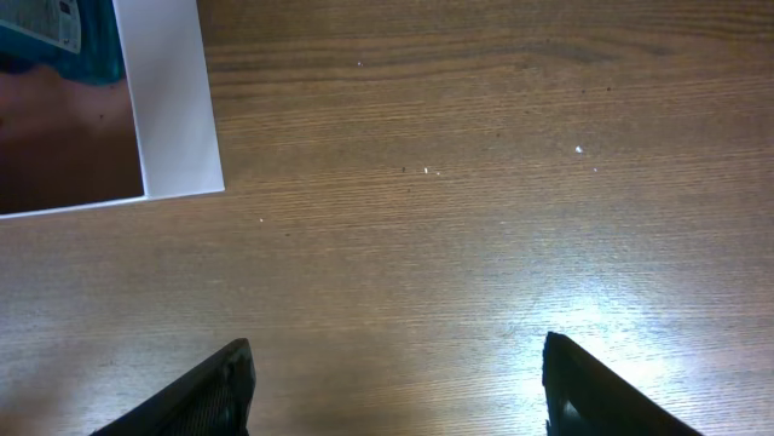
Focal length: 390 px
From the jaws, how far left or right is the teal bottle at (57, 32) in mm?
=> 188 millimeters to the left
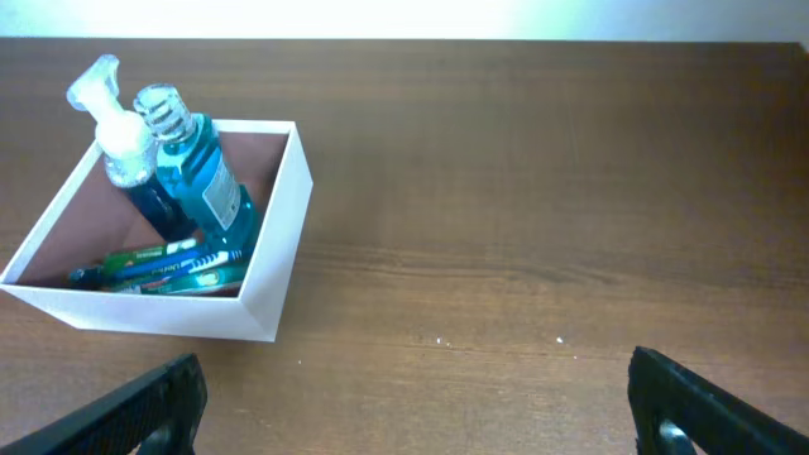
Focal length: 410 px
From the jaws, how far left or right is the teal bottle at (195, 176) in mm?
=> 171 millimeters to the left
